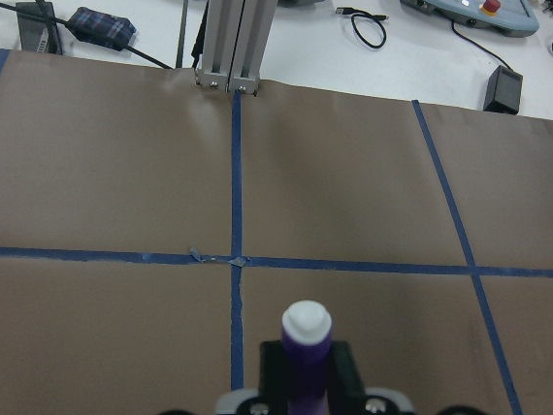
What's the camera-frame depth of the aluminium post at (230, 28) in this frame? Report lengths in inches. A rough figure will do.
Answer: That's 17 in.
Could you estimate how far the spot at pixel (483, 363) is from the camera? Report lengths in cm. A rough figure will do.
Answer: About 41 cm.
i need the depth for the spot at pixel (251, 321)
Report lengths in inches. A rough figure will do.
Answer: 15 in from the camera.
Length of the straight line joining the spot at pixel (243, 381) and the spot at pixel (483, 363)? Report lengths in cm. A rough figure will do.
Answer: roughly 22 cm
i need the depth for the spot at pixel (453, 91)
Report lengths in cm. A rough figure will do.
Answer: Depth: 75 cm.
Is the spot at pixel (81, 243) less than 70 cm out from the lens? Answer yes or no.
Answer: yes
